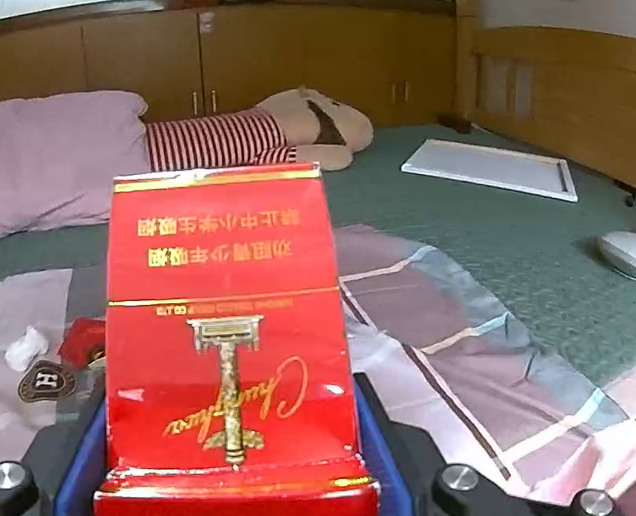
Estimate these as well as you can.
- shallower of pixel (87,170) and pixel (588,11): Pixel (87,170)
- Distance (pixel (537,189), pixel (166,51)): 1.20 m
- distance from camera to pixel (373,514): 0.09 m
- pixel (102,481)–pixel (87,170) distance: 1.05 m
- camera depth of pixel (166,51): 1.43 m
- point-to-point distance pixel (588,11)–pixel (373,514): 1.71 m
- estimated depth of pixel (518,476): 0.42 m
